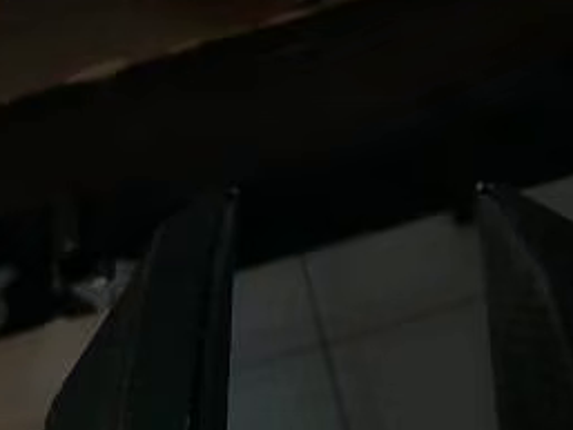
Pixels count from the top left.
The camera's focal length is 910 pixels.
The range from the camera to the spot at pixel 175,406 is 7cm.
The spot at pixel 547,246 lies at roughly 9cm from the camera.
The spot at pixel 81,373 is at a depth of 8cm.
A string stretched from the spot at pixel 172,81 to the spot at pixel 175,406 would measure 36cm.
